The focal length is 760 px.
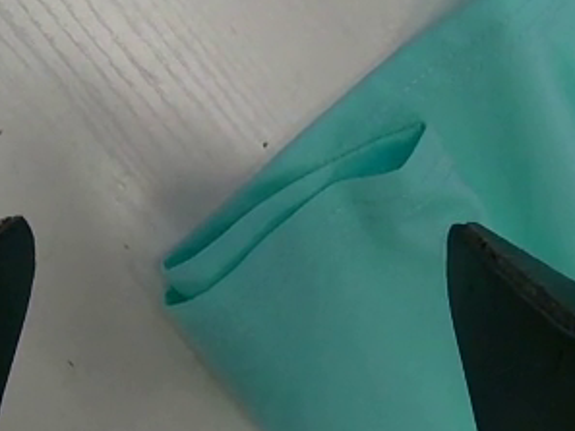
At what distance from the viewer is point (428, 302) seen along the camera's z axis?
244mm

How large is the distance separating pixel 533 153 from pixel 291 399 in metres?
0.109

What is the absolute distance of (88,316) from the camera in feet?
0.713

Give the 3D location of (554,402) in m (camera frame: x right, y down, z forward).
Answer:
(0.033, 0.023, 0.098)

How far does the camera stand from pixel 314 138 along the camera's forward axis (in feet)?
0.749

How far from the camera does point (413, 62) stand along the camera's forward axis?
0.232m

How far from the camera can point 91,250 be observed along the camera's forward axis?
0.705ft

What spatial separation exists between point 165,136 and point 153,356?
64mm

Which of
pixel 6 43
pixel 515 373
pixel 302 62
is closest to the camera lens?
pixel 515 373

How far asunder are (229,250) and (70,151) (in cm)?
5.2

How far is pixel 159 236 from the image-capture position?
0.721ft

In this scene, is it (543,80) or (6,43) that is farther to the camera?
(543,80)

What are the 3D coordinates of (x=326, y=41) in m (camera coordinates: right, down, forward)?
(0.012, -0.052, 0.226)

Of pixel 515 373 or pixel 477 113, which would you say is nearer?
pixel 515 373

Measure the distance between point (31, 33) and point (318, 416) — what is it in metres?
0.140

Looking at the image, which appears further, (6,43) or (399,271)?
(399,271)

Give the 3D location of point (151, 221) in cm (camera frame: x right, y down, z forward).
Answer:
(-3.9, 0.1, 21.9)

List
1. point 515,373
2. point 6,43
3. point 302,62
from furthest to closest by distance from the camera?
point 302,62 → point 6,43 → point 515,373

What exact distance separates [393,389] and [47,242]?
0.379 ft

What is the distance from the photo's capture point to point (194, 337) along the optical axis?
21.4 cm

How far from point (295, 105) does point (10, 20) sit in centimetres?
8.4

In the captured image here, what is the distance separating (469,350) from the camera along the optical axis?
0.452 ft

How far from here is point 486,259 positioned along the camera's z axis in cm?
12.7
